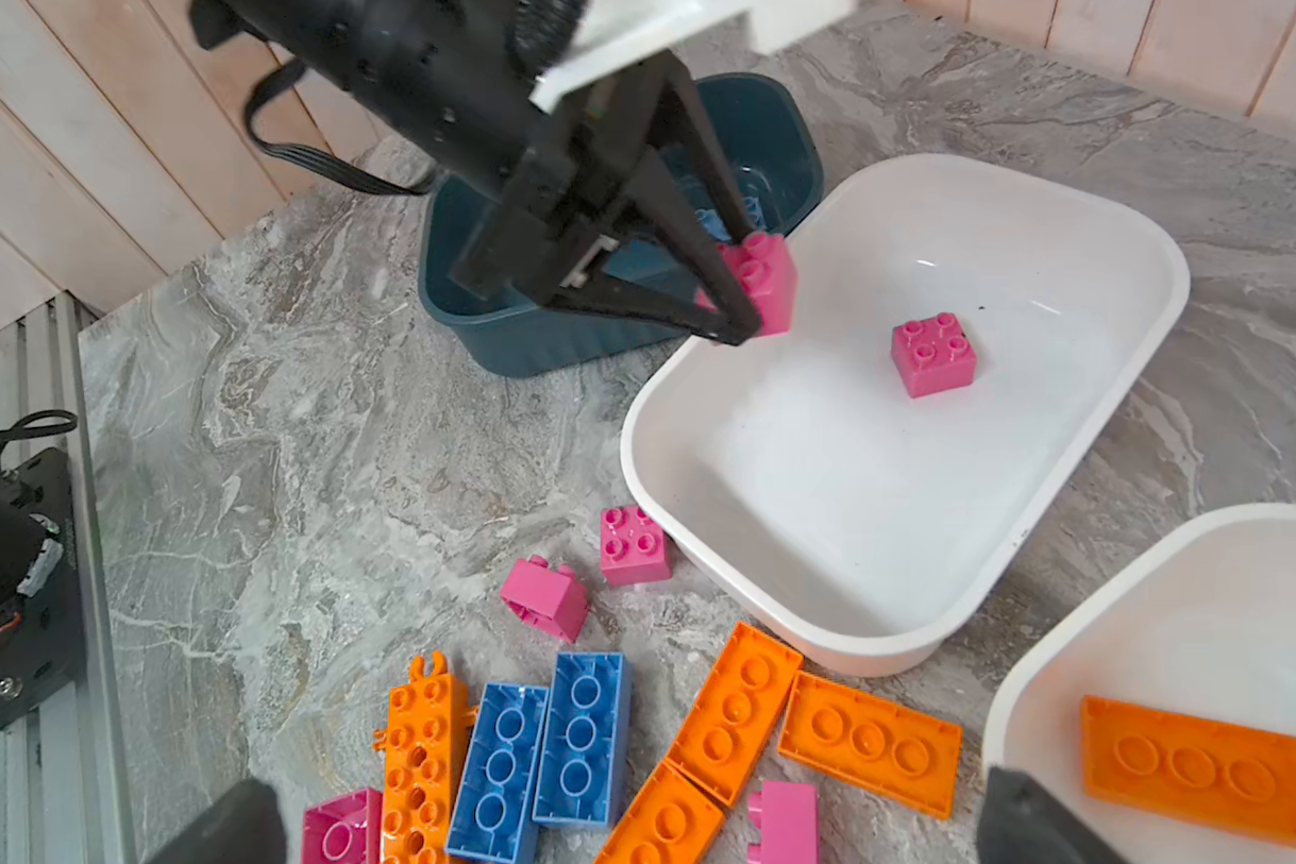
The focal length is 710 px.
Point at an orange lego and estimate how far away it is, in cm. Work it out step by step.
Location: (1214, 774)
Edges: (1193, 822), (1213, 721)
Size in pixels = sqrt((1213 - 1193)^2 + (822 - 721)^2) = 103 px
Actual size ≈ 3.3 cm
Distance = focal length * actual size / size in pixels = 710 * 3.3 / 103 = 22.7 cm
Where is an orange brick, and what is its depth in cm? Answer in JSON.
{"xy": [654, 849], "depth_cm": 27.6}
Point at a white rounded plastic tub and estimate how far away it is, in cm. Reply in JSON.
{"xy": [845, 498], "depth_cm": 34.8}
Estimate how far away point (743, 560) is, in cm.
33.9
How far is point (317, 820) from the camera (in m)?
0.311
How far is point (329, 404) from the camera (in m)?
0.489
